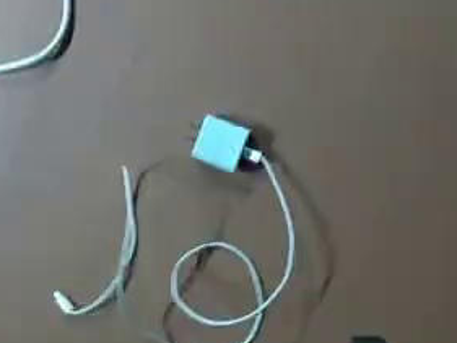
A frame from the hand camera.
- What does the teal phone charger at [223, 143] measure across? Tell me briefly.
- 44 mm, roughly.
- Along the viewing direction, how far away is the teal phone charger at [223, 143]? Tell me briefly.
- Its depth is about 569 mm.
